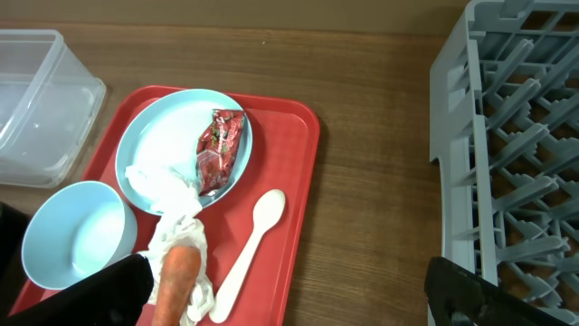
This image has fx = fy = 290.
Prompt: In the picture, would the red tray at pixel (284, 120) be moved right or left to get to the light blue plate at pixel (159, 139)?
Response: left

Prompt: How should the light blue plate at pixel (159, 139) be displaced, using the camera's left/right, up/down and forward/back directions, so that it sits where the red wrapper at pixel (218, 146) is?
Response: right by 0.091 m, down by 0.011 m, back by 0.034 m

